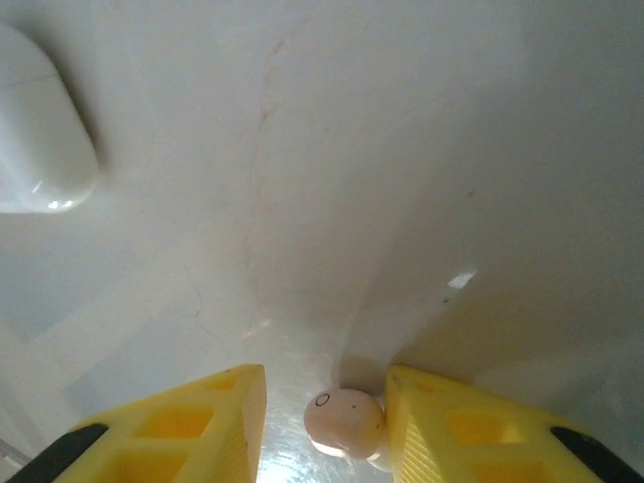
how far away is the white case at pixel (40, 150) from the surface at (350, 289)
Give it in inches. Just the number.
3.0
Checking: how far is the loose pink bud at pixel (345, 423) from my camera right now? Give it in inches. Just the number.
3.5
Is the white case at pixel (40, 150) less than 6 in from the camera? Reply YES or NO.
YES
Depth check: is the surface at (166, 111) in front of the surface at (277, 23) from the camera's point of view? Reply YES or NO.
NO
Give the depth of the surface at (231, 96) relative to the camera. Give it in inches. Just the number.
2.9
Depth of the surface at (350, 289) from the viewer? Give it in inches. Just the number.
3.3
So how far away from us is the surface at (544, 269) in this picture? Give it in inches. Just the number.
2.4
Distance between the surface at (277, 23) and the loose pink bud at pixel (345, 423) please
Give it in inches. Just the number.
3.2
